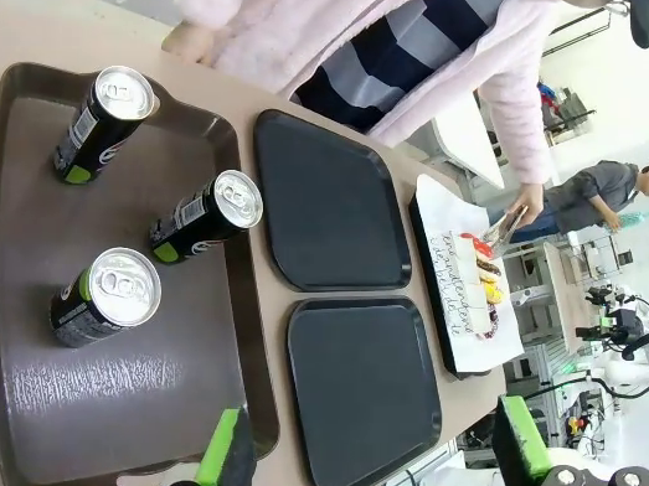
What's the camera's distance to pixel (137, 375)?
[A] 225 mm
[B] 378 mm
[B]
What's the camera's distance to pixel (201, 181)?
[A] 216 mm
[B] 336 mm
[C] 523 mm
[C]
What's the camera's distance to pixel (359, 413)?
[A] 573 mm
[B] 1103 mm
[A]
